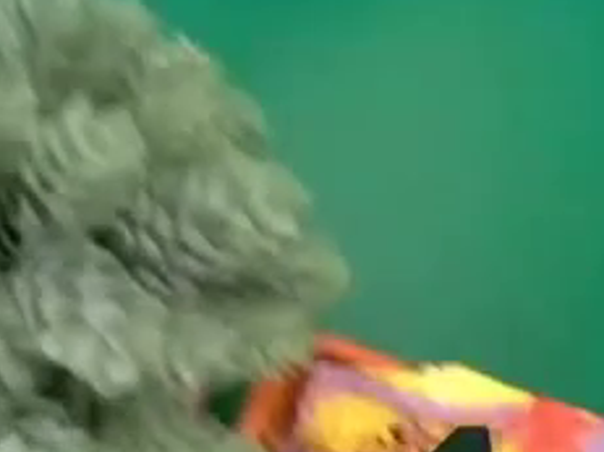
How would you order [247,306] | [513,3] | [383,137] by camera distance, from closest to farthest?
[247,306] < [383,137] < [513,3]

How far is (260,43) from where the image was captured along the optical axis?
31.5 centimetres

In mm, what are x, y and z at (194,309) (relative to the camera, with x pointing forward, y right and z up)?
(163, -19, -16)

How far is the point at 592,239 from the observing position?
29.4cm

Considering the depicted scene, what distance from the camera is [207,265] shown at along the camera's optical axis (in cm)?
15.9

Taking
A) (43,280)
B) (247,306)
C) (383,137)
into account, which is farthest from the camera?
(383,137)

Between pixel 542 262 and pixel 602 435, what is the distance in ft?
0.346

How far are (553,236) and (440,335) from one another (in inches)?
2.24

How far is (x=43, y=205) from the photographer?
15.4cm

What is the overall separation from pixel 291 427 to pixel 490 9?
0.620ft

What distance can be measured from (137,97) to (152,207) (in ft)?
0.092

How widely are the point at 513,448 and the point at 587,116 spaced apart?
0.157 metres

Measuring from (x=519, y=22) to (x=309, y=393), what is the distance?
0.188m

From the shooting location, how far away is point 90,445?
0.479 ft

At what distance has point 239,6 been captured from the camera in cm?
32.0

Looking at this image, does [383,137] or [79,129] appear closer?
[79,129]

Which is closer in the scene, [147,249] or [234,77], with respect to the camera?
[147,249]

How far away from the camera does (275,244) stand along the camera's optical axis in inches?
6.27

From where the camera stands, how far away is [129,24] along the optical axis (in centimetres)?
20.3

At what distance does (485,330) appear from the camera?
27.8cm

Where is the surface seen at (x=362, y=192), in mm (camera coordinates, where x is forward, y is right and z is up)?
(295, 21, 11)

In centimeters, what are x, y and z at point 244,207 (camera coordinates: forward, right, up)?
(15.6, -0.9, 0.3)

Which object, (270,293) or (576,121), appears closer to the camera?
(270,293)
